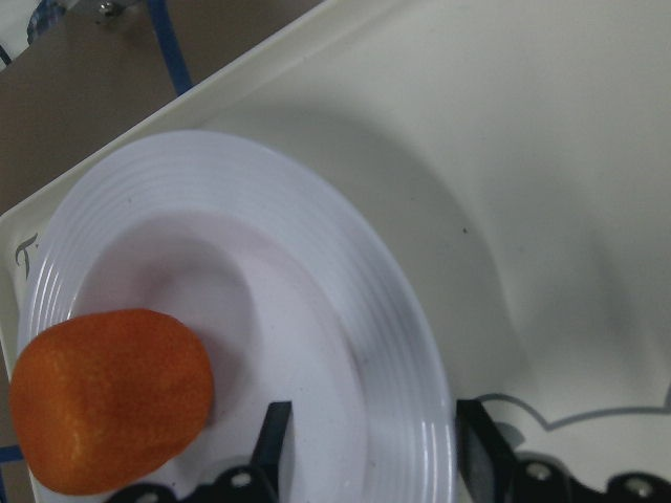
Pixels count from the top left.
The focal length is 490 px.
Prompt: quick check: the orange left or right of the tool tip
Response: left

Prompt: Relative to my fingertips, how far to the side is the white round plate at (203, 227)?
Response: left 65mm

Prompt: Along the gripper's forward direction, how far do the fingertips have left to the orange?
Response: 13mm

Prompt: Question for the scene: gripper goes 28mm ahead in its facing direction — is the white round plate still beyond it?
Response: yes

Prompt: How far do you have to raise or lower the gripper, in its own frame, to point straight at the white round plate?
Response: up 63mm

